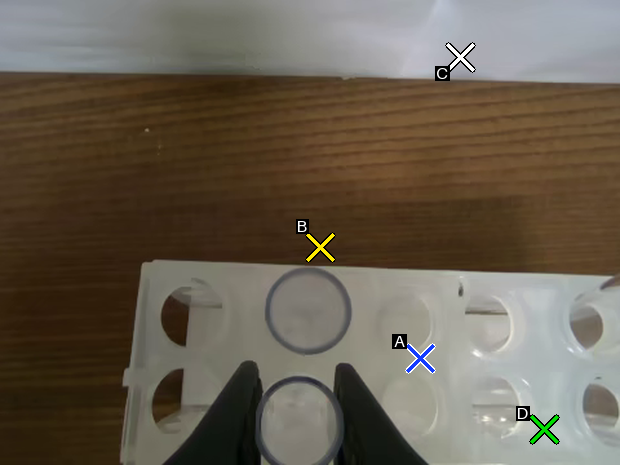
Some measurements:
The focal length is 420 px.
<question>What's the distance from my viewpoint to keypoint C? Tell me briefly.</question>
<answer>Approximately 24.2 cm.</answer>
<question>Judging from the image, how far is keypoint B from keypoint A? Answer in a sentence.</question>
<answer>It's about 10.2 cm.</answer>
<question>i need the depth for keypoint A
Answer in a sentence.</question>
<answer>It's 12.6 cm away.</answer>
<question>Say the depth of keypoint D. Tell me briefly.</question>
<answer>12.2 cm.</answer>
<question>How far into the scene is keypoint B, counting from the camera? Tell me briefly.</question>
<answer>Roughly 21.9 cm.</answer>
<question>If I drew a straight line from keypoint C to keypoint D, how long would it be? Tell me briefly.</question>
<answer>roughly 19.9 cm</answer>
